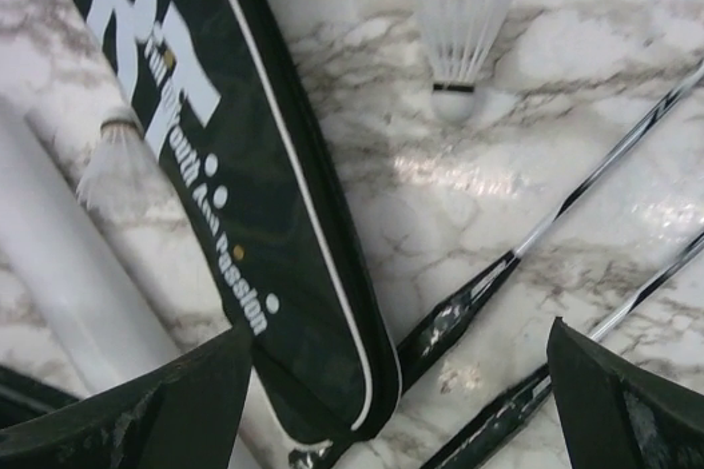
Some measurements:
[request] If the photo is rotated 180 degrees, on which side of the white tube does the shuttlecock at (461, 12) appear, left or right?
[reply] left
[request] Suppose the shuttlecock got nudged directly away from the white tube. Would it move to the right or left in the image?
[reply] right
